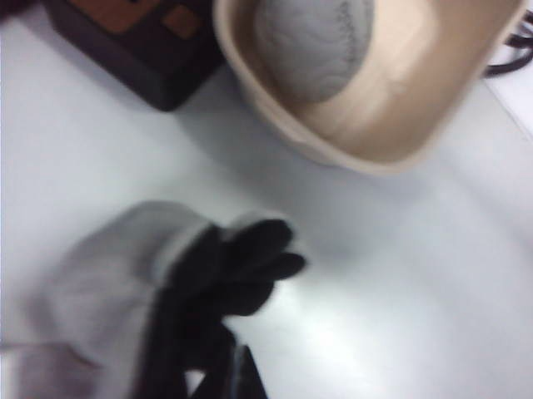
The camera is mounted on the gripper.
how far is the beige bowl @ column 431, row 46 off the gripper centerline, left or right? A rough figure will do.

11 centimetres right

How much approach distance remains between the fingertips and the beige bowl @ column 431, row 46? A rough figure will do.

around 20 centimetres

Along the gripper frame's vertical axis, how far is the beige bowl @ column 431, row 46 from where the gripper points? A rough figure will do.

5 centimetres up

